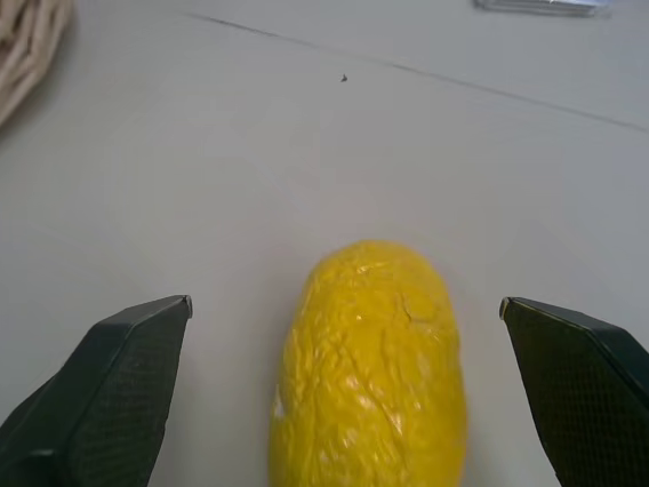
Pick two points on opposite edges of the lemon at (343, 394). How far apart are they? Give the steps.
Real size ~ 4.1 cm
Edge pixels: (275, 394), (464, 394)
Apparent size = 464 - 275 = 189 px
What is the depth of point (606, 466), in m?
0.066
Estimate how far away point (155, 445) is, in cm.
7.8
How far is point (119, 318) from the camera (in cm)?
7.7
